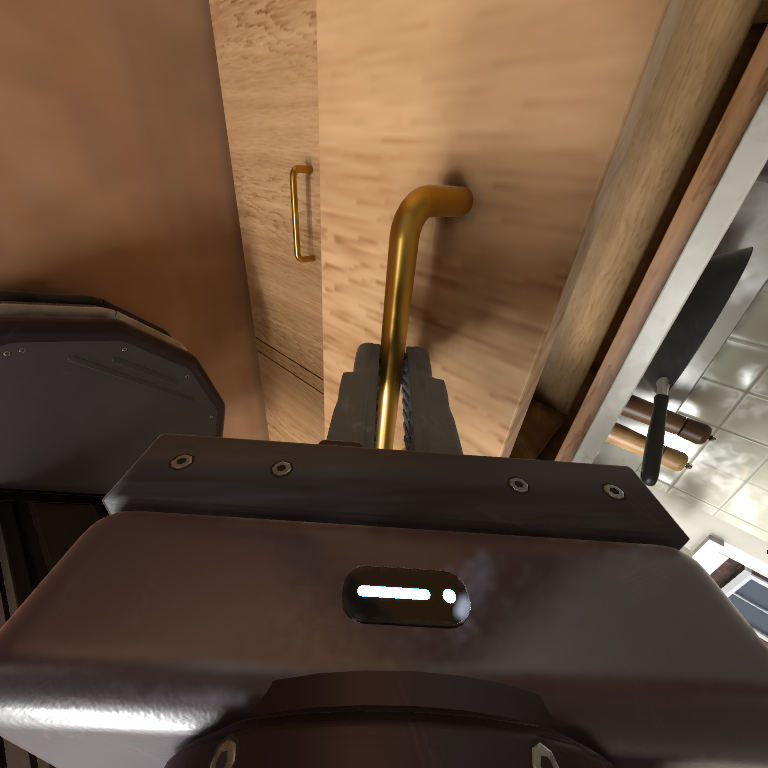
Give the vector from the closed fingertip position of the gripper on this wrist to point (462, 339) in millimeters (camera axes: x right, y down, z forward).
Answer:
(35, -11, 0)

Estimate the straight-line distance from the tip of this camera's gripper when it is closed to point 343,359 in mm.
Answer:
78

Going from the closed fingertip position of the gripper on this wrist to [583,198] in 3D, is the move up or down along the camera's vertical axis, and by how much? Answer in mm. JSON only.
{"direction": "up", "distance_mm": 52}

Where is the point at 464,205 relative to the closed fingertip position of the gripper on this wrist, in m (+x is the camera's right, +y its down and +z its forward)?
(0.028, -0.061, -0.030)

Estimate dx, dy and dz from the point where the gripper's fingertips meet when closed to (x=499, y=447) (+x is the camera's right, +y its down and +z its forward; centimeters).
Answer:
(5.6, 4.3, 0.8)

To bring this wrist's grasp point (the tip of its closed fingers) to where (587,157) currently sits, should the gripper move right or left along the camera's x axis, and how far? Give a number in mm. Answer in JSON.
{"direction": "right", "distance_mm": 62}

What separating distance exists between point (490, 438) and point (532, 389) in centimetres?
3.3

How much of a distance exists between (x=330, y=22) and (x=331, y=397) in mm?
207

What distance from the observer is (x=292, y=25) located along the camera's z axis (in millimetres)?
479

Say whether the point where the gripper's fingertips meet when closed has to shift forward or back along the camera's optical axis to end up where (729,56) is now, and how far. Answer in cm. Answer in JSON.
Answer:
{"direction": "forward", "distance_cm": 23.2}

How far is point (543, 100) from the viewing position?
0.110 metres

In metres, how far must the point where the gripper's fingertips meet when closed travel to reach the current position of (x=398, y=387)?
0.015

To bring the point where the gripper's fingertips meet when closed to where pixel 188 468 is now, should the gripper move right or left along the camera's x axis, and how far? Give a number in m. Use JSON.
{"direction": "left", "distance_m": 0.044}

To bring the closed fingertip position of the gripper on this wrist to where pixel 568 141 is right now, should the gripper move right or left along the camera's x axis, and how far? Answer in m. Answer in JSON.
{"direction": "right", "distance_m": 0.057}

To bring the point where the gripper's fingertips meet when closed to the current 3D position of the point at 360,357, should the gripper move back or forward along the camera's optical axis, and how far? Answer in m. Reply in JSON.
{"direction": "back", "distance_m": 0.020}

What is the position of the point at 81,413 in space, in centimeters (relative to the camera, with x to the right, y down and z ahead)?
(-49.6, 4.8, 55.0)

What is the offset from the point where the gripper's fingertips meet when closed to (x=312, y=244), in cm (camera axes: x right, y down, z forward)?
(-13.6, -24.7, 45.4)

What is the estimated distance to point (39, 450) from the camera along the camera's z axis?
528mm

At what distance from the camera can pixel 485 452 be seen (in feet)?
0.587

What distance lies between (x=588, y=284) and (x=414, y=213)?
57.9 centimetres
